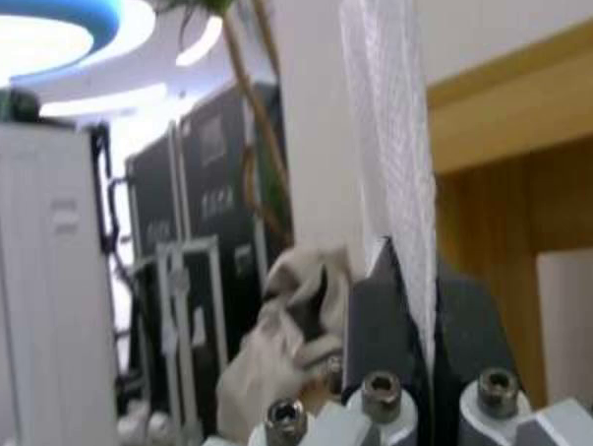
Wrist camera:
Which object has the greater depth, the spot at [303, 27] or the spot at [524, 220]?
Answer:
The spot at [303, 27]
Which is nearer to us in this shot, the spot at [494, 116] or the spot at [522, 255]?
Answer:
The spot at [494, 116]
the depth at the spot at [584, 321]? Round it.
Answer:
93 cm
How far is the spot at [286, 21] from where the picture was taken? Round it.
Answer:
160 cm
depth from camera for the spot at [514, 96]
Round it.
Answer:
63 cm
